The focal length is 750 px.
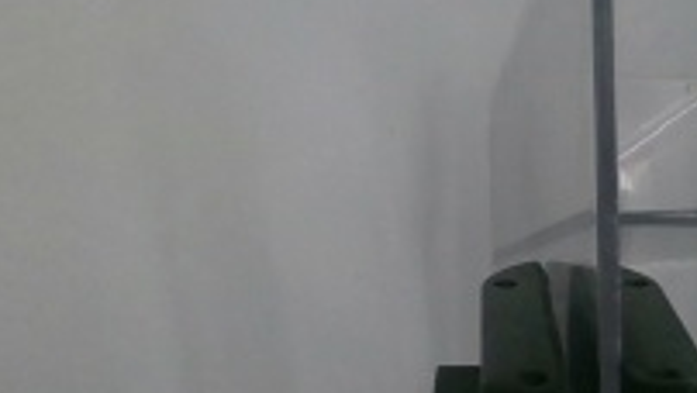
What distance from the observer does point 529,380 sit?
7.5 cm

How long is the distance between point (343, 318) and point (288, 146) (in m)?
0.045

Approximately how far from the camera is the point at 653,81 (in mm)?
206

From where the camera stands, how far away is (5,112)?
18.7 centimetres

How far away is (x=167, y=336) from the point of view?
0.182 meters

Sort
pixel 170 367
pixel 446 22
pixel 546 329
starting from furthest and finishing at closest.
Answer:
pixel 446 22 > pixel 170 367 > pixel 546 329

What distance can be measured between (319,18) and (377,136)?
0.033 metres

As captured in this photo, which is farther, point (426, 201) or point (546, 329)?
point (426, 201)

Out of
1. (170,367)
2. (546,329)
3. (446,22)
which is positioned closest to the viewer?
(546,329)

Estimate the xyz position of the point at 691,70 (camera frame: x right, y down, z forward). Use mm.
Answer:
(98, -37, 206)

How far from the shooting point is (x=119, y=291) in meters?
0.183

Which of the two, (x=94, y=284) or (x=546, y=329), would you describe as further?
(x=94, y=284)

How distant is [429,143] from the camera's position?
0.197 meters

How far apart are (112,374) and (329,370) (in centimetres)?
4.9

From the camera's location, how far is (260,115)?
19.3 cm

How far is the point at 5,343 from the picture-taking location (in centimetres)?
17.8

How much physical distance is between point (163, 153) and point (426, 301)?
0.237 ft

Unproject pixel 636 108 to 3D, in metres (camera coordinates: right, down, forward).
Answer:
(0.081, -0.025, 0.205)

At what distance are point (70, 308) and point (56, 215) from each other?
21 mm

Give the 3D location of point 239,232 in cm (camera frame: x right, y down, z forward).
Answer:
(-2.5, 0.9, 18.8)

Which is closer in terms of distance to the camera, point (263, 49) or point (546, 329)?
point (546, 329)

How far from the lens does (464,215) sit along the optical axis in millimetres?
195

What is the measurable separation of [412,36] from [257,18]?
3.9cm
